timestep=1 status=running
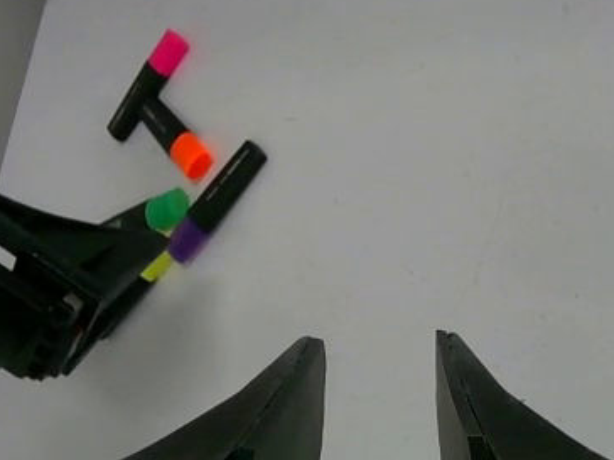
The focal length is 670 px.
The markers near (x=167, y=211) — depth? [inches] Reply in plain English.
The depth at the markers near (x=167, y=211) is 20.8 inches.

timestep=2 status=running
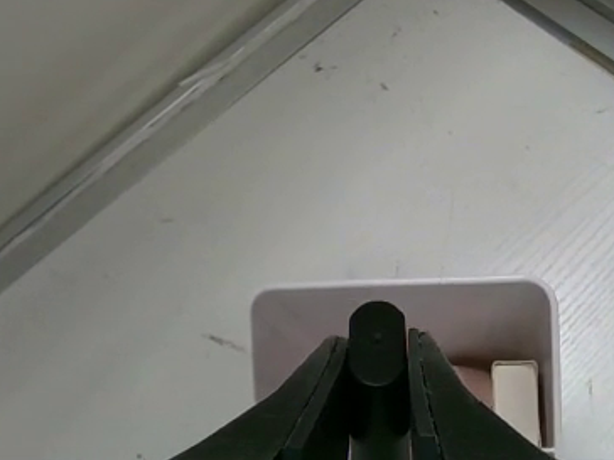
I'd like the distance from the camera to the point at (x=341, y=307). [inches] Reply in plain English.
The depth at the point at (x=341, y=307) is 8.4 inches.

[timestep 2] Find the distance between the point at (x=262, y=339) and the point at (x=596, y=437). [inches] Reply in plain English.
The point at (x=596, y=437) lies at a distance from the point at (x=262, y=339) of about 6.8 inches.

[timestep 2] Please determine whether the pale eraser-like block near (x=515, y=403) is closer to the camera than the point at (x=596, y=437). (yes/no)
Yes

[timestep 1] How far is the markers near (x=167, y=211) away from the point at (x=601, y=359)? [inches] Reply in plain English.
The segment joining the markers near (x=167, y=211) and the point at (x=601, y=359) has a length of 13.3 inches.

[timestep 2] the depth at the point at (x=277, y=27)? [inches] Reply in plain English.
Relative to the camera, the point at (x=277, y=27) sits at a depth of 17.7 inches.

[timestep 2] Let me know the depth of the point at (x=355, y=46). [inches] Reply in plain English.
The distance from the camera to the point at (x=355, y=46) is 16.7 inches.

